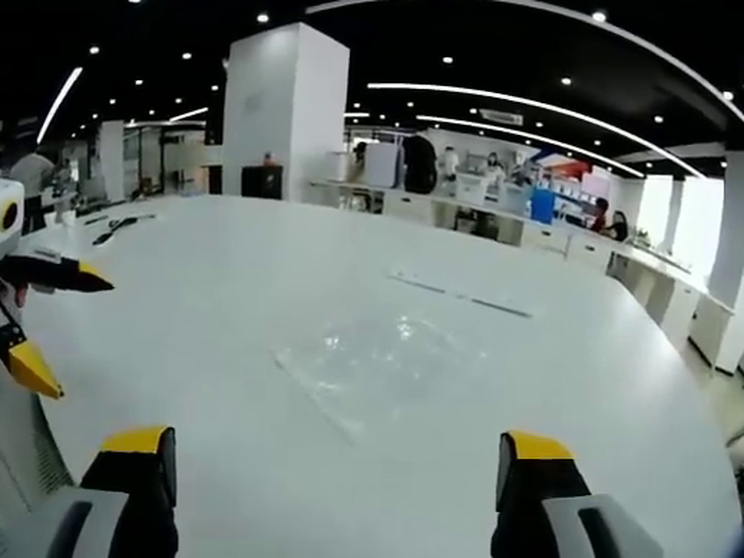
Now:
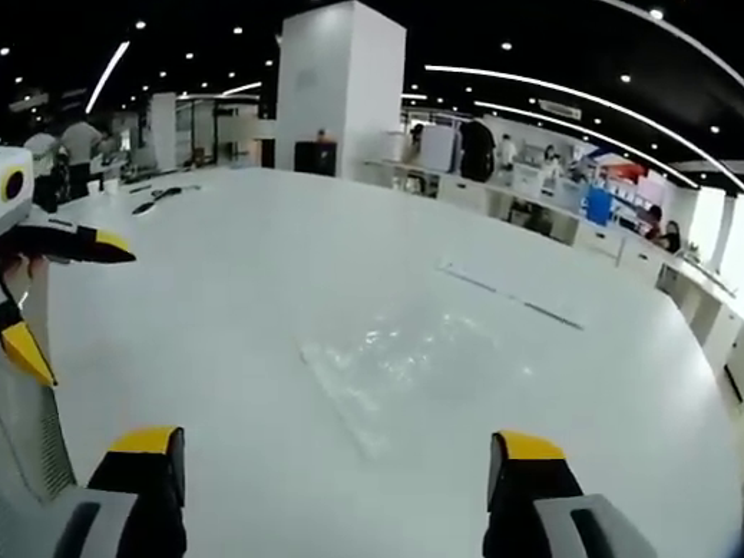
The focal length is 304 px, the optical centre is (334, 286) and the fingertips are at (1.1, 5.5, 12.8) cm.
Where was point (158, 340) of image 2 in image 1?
[141, 358]
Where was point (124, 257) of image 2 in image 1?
[103, 286]
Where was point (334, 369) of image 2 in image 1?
[307, 370]
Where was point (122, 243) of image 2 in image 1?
[100, 272]
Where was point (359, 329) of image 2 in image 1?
[323, 334]
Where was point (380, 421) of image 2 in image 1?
[358, 410]
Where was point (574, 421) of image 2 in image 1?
[539, 401]
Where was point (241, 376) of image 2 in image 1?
[223, 383]
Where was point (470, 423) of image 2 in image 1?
[443, 409]
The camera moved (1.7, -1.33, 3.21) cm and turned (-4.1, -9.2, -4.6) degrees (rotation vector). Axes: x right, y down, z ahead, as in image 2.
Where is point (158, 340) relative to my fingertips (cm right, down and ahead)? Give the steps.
Same point in image 1: (141, 358)
Lens distortion: too large to triangulate
Depth by eye ≈ 29.7 cm
Right of the camera ≈ -19.9 cm
Down from the camera ≈ 6.1 cm
Offset = (right, down, depth) - fingertips = (-19.9, 6.1, 29.7) - (1.1, 5.5, 12.8) = (-21.0, 0.6, 16.9) cm
Between the fingers? no
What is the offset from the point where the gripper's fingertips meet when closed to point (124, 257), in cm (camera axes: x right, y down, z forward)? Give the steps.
Same point in image 1: (103, 286)
Lens distortion: too large to triangulate
Depth by eye ≈ 25.0 cm
Right of the camera ≈ -21.1 cm
Down from the camera ≈ -2.9 cm
Offset = (right, down, depth) - fingertips = (-21.1, -2.9, 25.0) - (1.1, 5.5, 12.8) = (-22.2, -8.4, 12.2) cm
Between the fingers? no
